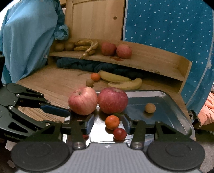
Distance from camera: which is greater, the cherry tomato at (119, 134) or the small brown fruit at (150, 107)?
the small brown fruit
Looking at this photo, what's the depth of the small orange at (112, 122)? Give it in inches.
7 inches, roughly.
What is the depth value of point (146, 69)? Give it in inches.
Around 13 inches.
